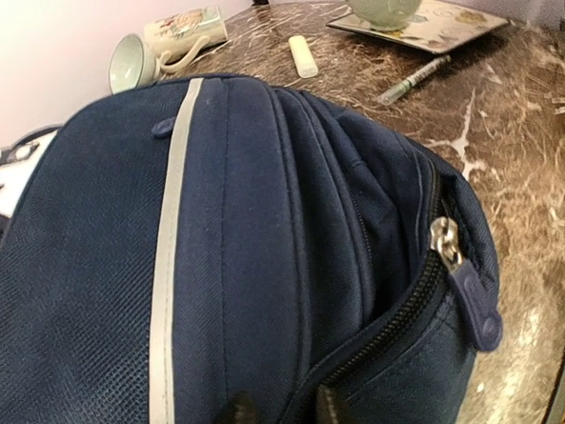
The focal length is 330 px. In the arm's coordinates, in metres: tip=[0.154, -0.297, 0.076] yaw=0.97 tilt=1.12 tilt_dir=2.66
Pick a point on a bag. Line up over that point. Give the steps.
Bag: at (218, 237)
Spot straight below the gripper: (287, 403)
Error right in the image ≈ -0.022 m
Error up in the image ≈ 0.058 m
Image right, in the arm's axes = (cos(yaw), sin(yaw)) = (cos(0.97), sin(0.97)) = (0.565, 0.825)
Image up, in the arm's axes = (-sin(yaw), cos(yaw)) = (-0.825, 0.565)
Move = error right · image right + error up · image up = -0.022 · (0.565, 0.825) + 0.058 · (-0.825, 0.565) = (-0.060, 0.015) m
Goal = tip + move = (0.154, -0.297) + (-0.060, 0.015) = (0.094, -0.282) m
Distance to move = √((-0.060)² + 0.015²) = 0.062 m
Lined up already (within 0.02 m)? 0.062 ≥ 0.02, so no
